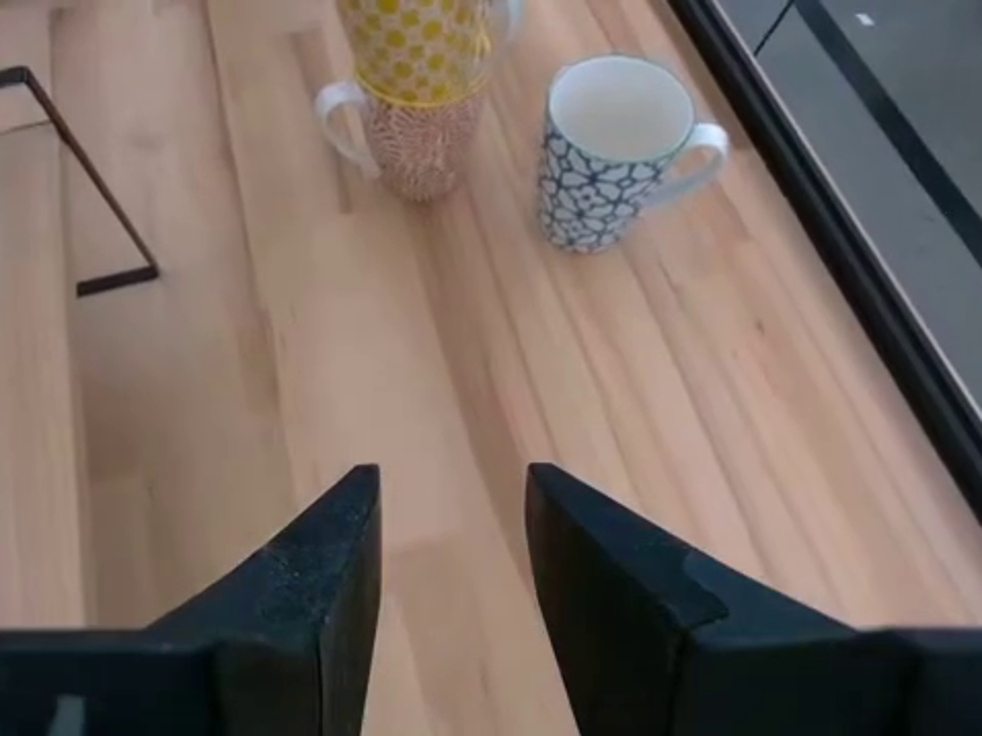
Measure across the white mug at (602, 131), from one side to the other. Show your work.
Real size ~ 9.6 cm
Edge pixels: (563, 71), (649, 204)
Size in the image = sqrt((649 - 563)**2 + (204 - 71)**2) = 158 px
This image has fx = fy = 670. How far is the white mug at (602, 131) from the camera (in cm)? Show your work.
Distance from the camera = focal length * real size / size in the image = 670 * 9.6 / 158 = 40.7 cm
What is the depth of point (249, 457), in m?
0.422
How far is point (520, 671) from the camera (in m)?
0.370
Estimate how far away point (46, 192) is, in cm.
32.4
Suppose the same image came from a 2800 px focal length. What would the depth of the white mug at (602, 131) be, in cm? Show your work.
Distance from the camera = focal length * real size / size in the image = 2800 * 9.6 / 158 = 170.1 cm
